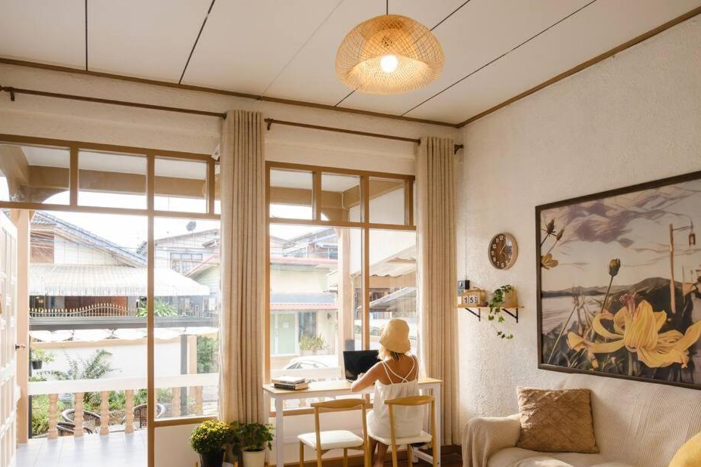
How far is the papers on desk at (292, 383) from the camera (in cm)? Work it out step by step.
Opposite edges: (272, 382), (308, 383)
Real size ~ 27.6 cm
Size in pixels = sqrt((308 - 272)**2 + (383 - 382)**2) = 36 px
Focal length ~ 590 px
Distance = focal length * real size / size in pixels = 590 * 27.6 / 36 = 452.3 cm
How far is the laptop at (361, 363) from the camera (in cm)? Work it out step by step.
Opposite edges: (343, 359), (380, 359)
Real size ~ 30.2 cm
Size in pixels = 380 - 343 = 37 px
Distance = focal length * real size / size in pixels = 590 * 30.2 / 37 = 481.6 cm
